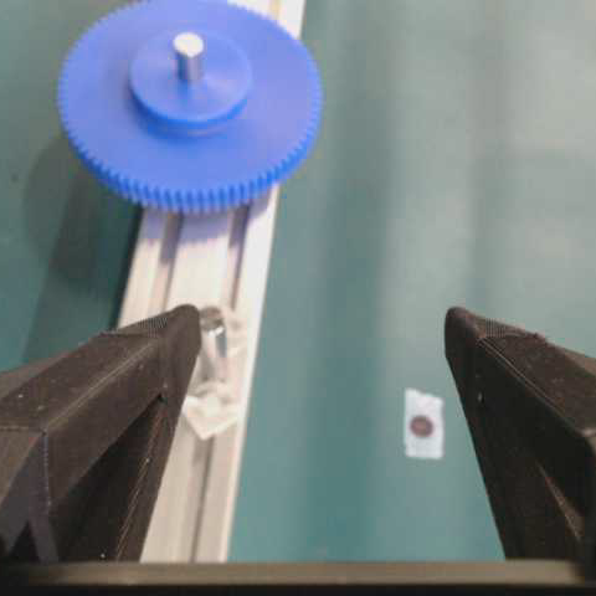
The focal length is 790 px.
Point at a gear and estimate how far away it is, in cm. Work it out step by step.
Location: (190, 98)
Opposite edges: (58, 106), (320, 106)
Size in pixels = 320 - 58 = 262 px
Physical size ≈ 11.7 cm
Distance from the camera = focal length * physical size / size in pixels = 790 * 11.7 / 262 = 35.3 cm
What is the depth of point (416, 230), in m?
0.41
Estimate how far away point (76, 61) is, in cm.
35.5
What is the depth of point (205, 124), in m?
0.35
